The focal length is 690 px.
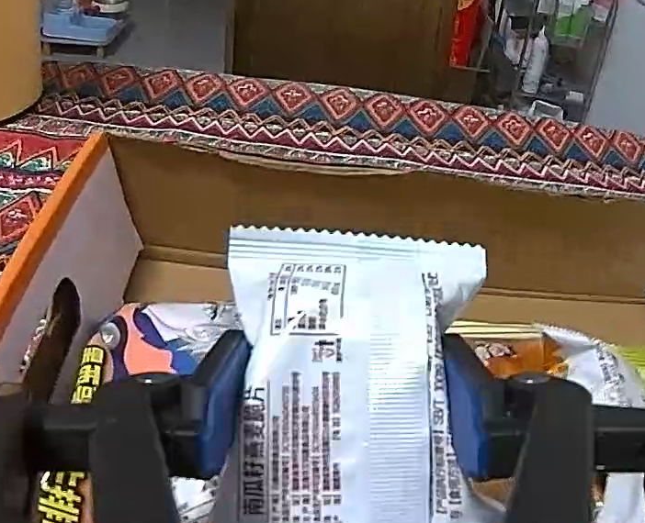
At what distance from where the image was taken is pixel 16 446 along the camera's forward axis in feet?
0.273

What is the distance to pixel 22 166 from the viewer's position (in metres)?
0.404

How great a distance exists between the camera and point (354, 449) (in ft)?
0.426

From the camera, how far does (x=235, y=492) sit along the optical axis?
12.7 cm

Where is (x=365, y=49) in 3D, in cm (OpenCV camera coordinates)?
(6.8, -33.9, 106.1)

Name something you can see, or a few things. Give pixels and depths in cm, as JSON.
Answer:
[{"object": "white snack packet", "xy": [352, 357], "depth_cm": 13.9}, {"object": "open cardboard box", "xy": [412, 201], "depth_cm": 32.9}]

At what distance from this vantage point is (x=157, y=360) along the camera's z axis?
23.1 centimetres

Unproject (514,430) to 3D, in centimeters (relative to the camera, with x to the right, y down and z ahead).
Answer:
(2.9, 2.7, 10.2)

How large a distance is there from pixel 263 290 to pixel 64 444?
0.202ft

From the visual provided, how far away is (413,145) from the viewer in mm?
501

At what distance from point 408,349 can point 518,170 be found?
15.31 inches

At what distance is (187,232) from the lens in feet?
1.120

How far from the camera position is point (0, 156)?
0.411m

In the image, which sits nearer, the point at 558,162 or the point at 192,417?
the point at 192,417

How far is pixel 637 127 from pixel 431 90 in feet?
2.765

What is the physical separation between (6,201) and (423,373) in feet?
1.034

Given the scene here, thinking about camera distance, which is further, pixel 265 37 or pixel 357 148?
pixel 265 37

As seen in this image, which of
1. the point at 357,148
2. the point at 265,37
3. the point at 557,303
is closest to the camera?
the point at 557,303
